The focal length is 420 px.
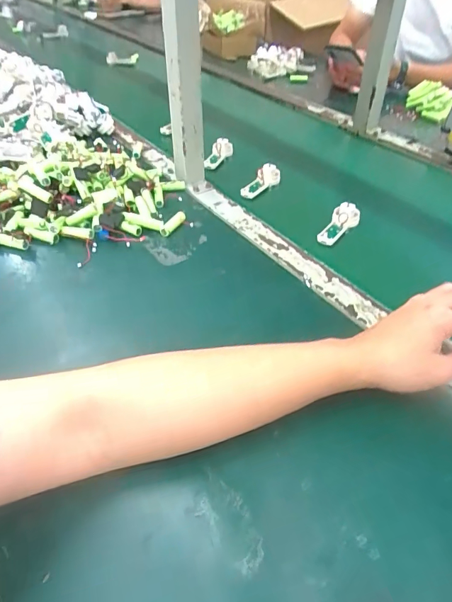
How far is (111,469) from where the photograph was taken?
334 millimetres

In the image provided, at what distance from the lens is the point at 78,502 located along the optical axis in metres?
0.32

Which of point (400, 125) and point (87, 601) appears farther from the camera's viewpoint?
point (400, 125)

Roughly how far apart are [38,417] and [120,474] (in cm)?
8.4

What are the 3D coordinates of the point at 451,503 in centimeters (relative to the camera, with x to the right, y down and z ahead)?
(17.8, 16.0, 33.3)

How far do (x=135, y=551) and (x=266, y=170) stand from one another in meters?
0.61

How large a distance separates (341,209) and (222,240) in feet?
0.61

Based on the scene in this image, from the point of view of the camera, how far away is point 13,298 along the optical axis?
1.737 feet

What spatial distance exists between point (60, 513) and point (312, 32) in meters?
2.12

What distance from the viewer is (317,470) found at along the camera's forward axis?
0.35m

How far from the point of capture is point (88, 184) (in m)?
0.64

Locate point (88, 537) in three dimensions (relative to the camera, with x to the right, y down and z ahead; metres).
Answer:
(-0.099, 0.171, 0.305)

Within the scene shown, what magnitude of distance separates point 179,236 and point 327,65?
34.93 inches

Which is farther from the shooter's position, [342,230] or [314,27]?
[314,27]

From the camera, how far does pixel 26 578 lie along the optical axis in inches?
11.20

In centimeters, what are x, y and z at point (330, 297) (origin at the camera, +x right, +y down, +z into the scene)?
(12.7, -0.5, 51.3)

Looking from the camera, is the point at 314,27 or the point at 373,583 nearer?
the point at 373,583

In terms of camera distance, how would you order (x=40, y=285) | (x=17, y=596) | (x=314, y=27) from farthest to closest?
(x=314, y=27) → (x=40, y=285) → (x=17, y=596)

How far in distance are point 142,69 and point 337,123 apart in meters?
0.71

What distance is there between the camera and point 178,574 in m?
0.30

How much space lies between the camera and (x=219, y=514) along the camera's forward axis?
0.32 m

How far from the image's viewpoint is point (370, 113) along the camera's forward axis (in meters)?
0.90

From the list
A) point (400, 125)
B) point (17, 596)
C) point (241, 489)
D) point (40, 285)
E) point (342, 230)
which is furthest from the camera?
point (400, 125)
